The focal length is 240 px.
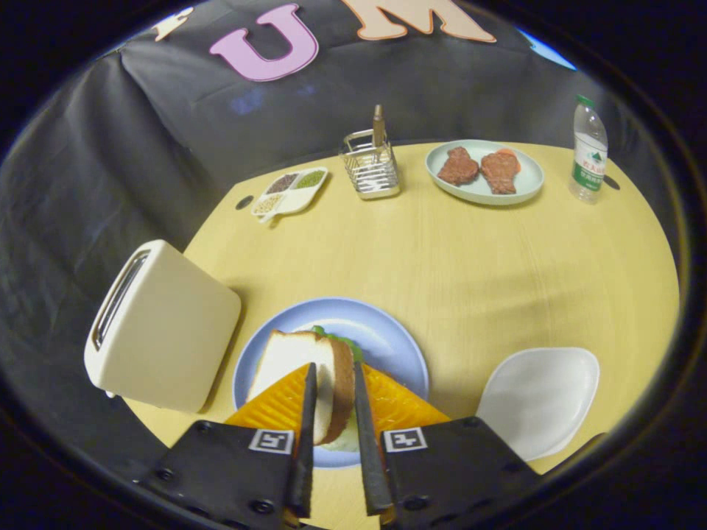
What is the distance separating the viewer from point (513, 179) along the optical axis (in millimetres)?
313

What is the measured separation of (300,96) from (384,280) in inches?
23.37

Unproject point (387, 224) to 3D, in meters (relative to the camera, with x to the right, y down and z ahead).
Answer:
(0.050, -0.070, 0.355)

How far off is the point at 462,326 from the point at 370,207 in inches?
10.11

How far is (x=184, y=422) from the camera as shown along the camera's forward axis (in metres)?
0.219

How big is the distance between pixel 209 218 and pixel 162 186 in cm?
26.5

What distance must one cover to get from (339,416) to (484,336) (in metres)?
0.176

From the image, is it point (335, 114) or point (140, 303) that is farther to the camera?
point (335, 114)

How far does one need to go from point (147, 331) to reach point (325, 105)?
0.672 meters

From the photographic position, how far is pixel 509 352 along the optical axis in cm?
19.3

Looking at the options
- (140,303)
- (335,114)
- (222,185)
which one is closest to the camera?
(140,303)

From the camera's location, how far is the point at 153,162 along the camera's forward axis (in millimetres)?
502

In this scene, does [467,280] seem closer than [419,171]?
Yes

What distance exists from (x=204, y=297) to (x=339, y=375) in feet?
0.702

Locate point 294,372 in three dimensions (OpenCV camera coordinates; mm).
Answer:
(-33, 71, 122)

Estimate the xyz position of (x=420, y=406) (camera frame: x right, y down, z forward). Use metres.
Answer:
(0.031, 0.072, 0.087)

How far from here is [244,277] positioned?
1.217ft

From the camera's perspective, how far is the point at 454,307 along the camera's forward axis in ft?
0.802

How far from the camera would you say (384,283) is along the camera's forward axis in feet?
0.956

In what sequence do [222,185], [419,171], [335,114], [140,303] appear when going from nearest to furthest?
[140,303]
[419,171]
[335,114]
[222,185]

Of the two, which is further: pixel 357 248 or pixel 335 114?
pixel 335 114

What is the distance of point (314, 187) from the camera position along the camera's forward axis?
0.450 meters

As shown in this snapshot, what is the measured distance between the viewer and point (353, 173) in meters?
0.369
